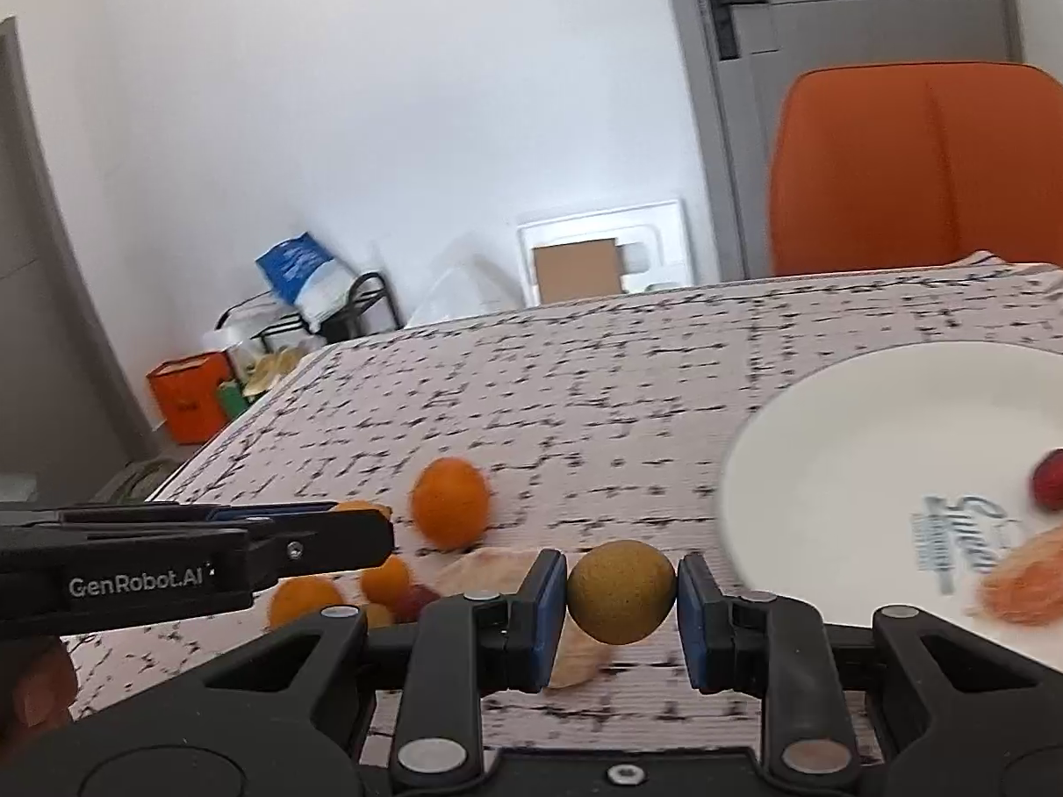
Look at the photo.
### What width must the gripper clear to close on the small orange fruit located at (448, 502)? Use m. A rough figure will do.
About 0.04 m.

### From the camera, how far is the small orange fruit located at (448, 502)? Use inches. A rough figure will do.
About 11 in.

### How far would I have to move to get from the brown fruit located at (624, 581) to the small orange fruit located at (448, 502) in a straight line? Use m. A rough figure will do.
About 0.18 m.

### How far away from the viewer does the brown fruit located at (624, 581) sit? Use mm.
About 125 mm.

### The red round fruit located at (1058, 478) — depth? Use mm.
About 218 mm.

